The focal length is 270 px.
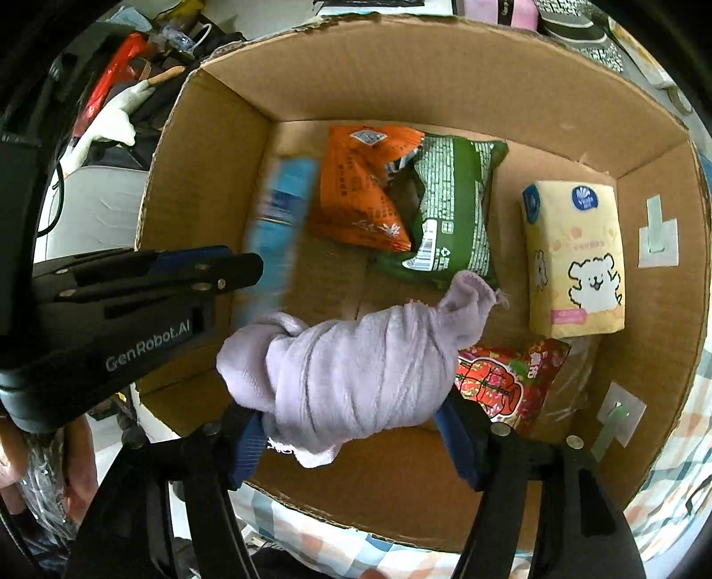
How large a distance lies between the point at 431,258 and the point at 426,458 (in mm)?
130

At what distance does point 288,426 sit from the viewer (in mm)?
85

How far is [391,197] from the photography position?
16.7cm

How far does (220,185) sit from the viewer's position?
0.164 metres

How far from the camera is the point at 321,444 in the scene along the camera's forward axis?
87 millimetres

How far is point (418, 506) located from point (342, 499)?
0.043m

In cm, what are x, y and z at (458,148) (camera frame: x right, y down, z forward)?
(5.9, -8.7, 12.9)

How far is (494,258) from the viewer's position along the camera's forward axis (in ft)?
0.516

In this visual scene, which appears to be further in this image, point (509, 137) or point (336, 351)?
point (509, 137)

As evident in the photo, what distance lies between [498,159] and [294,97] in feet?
0.456

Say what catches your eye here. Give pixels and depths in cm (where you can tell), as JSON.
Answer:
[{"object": "orange snack bag", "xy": [361, 187]}, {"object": "red snack packet", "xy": [507, 379], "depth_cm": 14.5}, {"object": "checked blanket", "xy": [677, 490]}, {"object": "rolled lilac towel", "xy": [352, 356], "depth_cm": 8.8}, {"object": "yellow tissue pack", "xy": [574, 258], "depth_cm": 11.2}, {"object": "green snack bag", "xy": [450, 209]}]

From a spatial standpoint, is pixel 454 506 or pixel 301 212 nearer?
pixel 454 506

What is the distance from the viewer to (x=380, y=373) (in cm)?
8.6

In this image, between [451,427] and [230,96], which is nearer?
[451,427]

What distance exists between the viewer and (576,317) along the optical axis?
0.372 feet

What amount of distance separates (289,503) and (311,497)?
0.013 m

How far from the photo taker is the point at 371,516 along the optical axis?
0.111 meters

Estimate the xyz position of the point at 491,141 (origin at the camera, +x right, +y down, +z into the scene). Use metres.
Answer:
(0.090, -0.105, 0.140)
